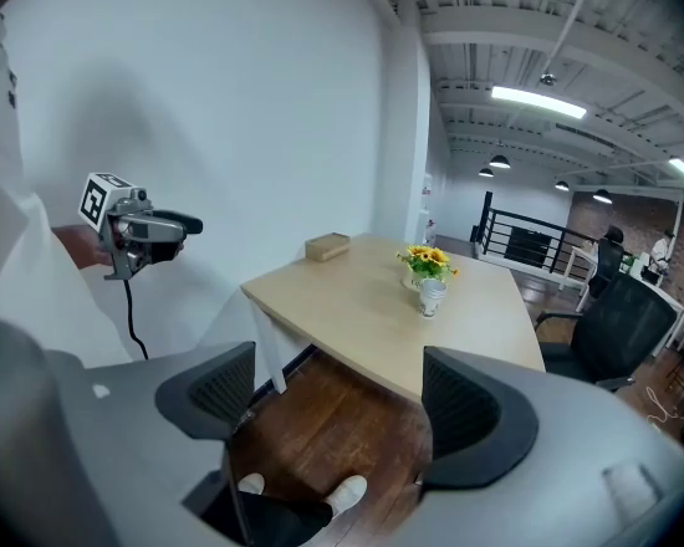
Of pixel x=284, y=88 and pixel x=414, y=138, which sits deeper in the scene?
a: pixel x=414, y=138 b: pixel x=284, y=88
a
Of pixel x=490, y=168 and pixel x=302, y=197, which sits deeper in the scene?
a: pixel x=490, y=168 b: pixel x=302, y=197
a
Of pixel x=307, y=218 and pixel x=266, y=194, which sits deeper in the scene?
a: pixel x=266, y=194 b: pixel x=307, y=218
b
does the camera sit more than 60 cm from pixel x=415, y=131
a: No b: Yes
b
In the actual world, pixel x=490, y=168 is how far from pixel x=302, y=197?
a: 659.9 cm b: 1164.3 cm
a
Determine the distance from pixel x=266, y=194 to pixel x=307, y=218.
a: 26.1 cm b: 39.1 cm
a
